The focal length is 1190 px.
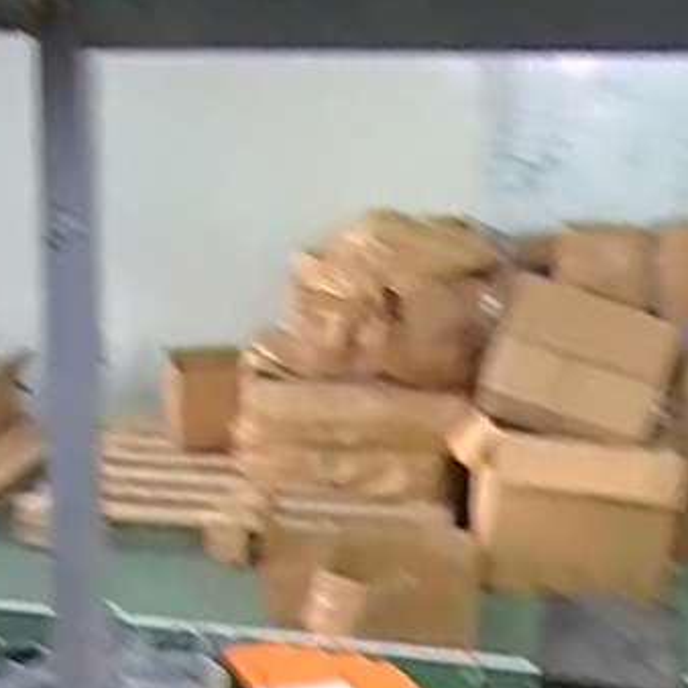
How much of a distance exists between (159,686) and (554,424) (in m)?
2.029

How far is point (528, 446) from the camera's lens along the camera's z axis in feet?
9.353

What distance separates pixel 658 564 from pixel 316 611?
0.903m

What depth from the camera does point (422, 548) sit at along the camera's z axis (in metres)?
2.674

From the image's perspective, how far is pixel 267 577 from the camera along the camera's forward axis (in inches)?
109.09

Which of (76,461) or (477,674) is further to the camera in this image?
(477,674)

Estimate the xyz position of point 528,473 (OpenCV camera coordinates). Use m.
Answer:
(0.433, 0.308, 2.859)

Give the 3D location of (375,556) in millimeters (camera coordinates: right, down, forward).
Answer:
(69, 480, 2678)

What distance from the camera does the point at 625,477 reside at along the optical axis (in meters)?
2.800

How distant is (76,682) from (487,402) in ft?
6.771

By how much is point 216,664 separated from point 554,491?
1981mm

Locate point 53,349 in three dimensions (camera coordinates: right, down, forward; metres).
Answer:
(-0.184, 0.003, 0.741)

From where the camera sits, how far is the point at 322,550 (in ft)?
8.950

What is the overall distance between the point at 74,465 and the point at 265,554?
6.788ft

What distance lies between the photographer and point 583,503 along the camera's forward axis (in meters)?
2.844

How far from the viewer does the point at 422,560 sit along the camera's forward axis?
2.665m

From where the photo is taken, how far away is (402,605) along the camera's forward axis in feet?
7.066

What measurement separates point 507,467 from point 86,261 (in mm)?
2250

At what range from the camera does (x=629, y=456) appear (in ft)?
9.176
